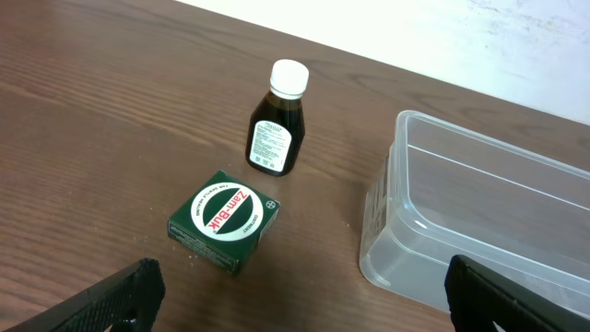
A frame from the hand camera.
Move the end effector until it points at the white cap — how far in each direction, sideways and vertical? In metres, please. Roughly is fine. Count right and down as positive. -0.01, -0.03
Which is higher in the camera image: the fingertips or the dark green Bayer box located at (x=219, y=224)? the dark green Bayer box located at (x=219, y=224)
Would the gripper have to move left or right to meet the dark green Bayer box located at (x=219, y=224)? left
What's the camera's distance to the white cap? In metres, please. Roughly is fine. 0.24
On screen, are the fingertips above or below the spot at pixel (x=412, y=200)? below
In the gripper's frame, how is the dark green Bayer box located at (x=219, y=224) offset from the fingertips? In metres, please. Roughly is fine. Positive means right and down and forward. -0.06, 0.07, 0.12
